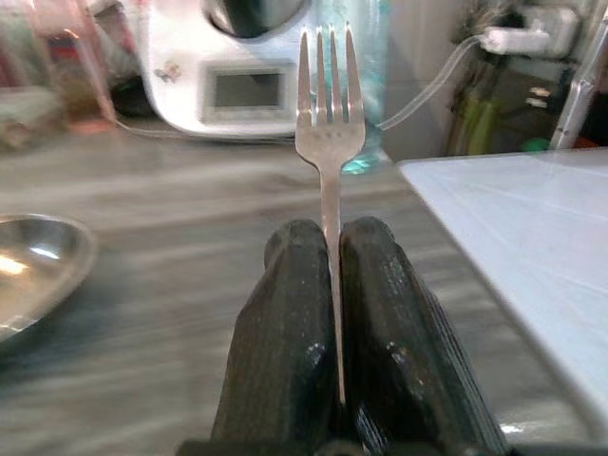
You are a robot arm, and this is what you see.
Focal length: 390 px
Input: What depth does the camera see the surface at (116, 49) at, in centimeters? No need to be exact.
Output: Approximately 56 centimeters.
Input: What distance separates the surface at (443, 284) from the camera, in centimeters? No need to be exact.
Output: Approximately 27 centimeters.
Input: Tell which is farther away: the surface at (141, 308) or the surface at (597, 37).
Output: The surface at (597, 37).
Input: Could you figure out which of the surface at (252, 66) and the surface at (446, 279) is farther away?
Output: The surface at (252, 66).
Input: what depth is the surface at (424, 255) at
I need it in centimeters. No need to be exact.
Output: Approximately 31 centimeters.
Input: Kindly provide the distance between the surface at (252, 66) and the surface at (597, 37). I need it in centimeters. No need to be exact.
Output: Approximately 44 centimeters.
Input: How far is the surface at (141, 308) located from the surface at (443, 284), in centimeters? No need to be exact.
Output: Approximately 20 centimeters.
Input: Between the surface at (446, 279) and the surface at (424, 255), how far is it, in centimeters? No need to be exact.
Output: Approximately 3 centimeters.
